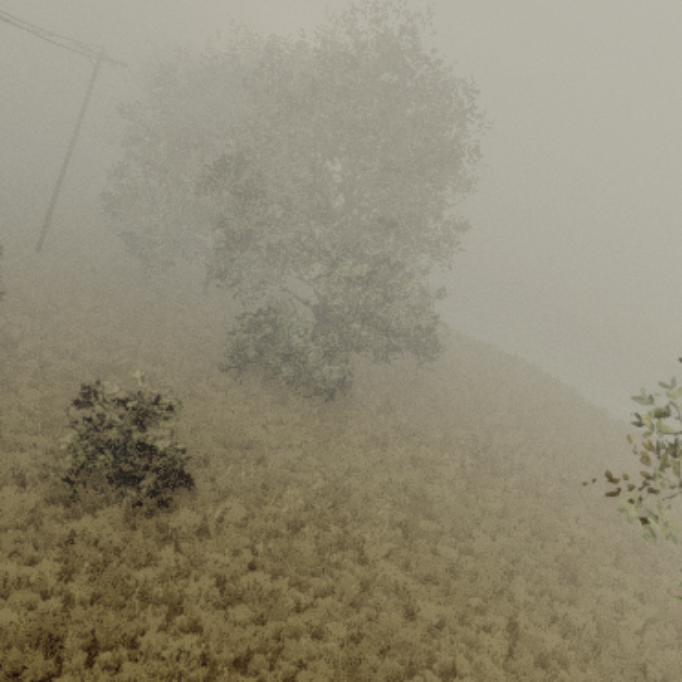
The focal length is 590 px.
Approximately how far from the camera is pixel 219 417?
798 inches

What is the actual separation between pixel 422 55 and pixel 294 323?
10.7 meters

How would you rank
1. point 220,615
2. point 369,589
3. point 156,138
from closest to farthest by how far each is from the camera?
point 220,615, point 369,589, point 156,138

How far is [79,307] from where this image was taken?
2853 cm

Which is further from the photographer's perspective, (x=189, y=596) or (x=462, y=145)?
(x=462, y=145)

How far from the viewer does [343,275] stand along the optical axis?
2352 cm

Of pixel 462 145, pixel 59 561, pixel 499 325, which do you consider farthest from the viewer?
pixel 499 325

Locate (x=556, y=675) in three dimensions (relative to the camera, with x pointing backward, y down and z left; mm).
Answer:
(-12055, 7071, -4597)

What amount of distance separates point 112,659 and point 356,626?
4378 millimetres

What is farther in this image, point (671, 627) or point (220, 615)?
point (671, 627)

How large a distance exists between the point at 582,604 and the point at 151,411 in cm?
1150

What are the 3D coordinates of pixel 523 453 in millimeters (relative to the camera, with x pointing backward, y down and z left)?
(-22247, 4409, -7210)

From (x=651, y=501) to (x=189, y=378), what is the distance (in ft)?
59.3

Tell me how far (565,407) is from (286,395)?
1735cm

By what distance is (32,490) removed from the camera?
14455mm

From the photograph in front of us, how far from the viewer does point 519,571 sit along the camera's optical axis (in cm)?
1513

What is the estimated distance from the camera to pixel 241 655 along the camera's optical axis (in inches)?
431

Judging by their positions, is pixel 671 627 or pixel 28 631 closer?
pixel 28 631

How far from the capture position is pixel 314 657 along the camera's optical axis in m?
11.1

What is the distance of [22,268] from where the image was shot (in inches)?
1276

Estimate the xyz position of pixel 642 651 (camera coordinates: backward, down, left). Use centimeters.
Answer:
(-1242, 693, -675)

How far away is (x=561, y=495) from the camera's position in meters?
20.9

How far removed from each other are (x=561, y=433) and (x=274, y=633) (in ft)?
64.4
